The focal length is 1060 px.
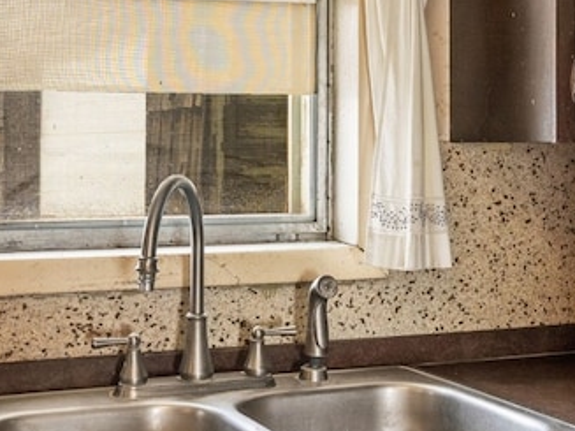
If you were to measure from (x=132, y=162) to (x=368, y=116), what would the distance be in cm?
44

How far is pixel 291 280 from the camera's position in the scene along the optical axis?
6.31ft

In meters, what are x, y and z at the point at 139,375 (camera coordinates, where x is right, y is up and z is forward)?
(-0.24, -0.26, 1.74)

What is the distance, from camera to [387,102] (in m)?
1.92

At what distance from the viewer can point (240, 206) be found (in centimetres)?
202

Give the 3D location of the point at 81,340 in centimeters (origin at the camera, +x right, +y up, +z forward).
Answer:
(-35, -21, 178)

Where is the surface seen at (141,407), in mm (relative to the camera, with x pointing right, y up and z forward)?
(-232, -304, 1682)

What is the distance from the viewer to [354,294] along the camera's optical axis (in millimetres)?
1987

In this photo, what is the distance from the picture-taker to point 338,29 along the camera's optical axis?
2.04 m

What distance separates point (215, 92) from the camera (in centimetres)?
193

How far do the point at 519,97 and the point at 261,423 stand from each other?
0.72 m

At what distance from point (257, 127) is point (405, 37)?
0.33 meters

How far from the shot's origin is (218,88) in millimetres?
1930

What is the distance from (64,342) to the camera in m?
1.77

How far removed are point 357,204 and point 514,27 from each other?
42 centimetres

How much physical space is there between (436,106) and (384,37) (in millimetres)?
181

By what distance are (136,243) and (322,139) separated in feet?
1.38

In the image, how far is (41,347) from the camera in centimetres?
175

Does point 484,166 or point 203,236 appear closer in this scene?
point 203,236
